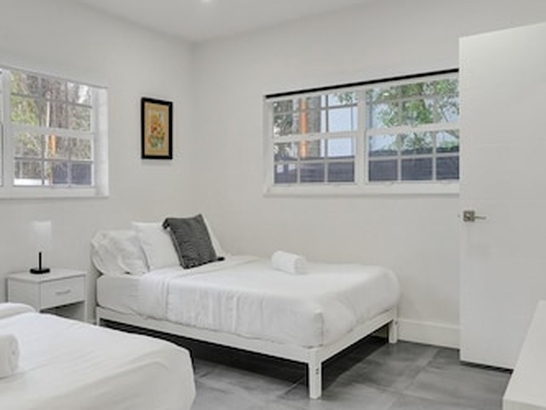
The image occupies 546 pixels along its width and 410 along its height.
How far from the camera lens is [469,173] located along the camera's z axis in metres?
3.76

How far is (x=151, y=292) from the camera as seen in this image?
375cm

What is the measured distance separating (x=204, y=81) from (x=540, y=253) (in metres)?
3.27

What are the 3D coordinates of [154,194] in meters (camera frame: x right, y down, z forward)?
(-1.11, -0.10, 4.78)

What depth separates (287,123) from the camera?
5025mm

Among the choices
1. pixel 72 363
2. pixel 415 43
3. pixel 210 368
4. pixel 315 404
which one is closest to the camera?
pixel 72 363

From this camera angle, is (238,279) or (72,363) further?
(238,279)

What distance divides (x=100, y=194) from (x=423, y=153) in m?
2.63

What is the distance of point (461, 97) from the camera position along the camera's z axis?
3.79m

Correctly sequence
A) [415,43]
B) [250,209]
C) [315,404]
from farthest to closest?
[250,209] → [415,43] → [315,404]

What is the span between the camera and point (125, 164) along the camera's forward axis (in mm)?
4442

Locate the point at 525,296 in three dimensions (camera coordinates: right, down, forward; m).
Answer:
(1.54, 0.57, 3.63)

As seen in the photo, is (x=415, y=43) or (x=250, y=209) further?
(x=250, y=209)

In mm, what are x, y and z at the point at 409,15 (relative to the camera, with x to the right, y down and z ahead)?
(1019, -1471, 4300)

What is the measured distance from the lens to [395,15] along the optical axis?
4.34m

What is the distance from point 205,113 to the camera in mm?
5271

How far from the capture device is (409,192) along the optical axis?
4.35m

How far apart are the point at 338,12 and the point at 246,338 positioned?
9.33 feet

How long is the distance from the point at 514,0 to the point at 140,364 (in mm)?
3574

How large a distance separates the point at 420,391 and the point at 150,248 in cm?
216

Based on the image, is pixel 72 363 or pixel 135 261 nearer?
pixel 72 363

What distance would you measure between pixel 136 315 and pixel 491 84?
2.92 metres

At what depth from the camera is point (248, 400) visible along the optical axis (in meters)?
3.04
